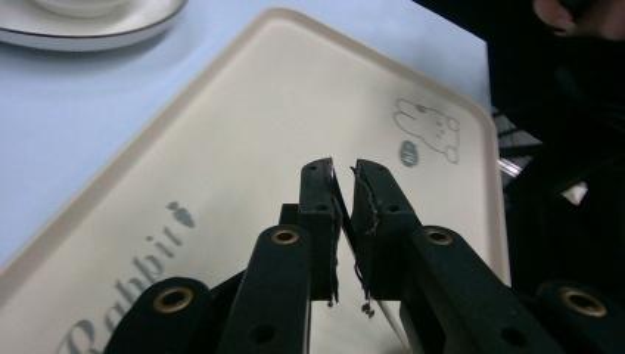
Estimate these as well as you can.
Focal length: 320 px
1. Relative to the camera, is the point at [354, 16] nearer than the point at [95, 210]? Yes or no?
no
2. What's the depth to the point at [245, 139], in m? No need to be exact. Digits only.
0.23
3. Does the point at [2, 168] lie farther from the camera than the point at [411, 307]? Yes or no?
yes
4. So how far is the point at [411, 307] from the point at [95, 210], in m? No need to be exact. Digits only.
0.17
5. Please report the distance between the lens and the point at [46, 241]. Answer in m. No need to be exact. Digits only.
0.15
